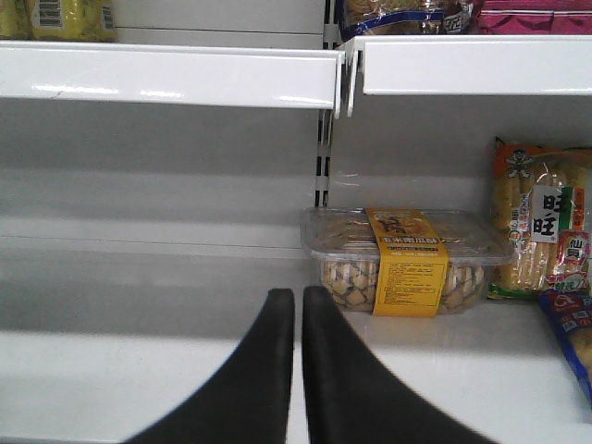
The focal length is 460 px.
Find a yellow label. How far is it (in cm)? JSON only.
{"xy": [413, 254], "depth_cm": 49.7}
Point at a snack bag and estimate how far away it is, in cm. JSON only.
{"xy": [541, 184], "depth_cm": 57.6}
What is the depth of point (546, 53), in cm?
24.5
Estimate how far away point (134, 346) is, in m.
0.484
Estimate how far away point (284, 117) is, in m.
0.615
